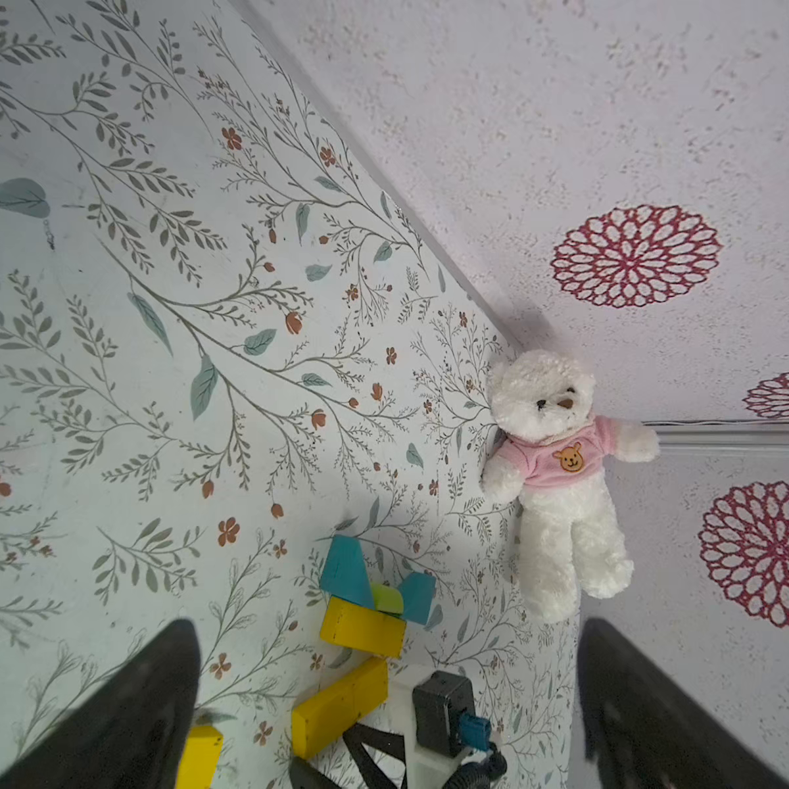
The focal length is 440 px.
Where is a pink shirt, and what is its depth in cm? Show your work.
Position in the image: (554, 464)
Edge pixels: (516, 466), (615, 443)
Span in the image = √((615 − 516)² + (466 − 443)²) = 102 px
Real span ≈ 13.4 cm
Distance from the camera = focal length × real span ÷ span in the image = 440 × 13.4 ÷ 102 = 57.8 cm
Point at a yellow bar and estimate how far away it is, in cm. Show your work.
Position in the image: (353, 697)
Edge pixels: (292, 740), (388, 671)
Span in the image = √((388 − 292)² + (740 − 671)²) = 118 px
Real span ≈ 8.8 cm
Distance from the camera = focal length × real span ÷ span in the image = 440 × 8.8 ÷ 118 = 32.8 cm
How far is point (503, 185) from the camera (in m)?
0.46
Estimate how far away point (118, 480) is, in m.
0.25
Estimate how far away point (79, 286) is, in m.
0.24
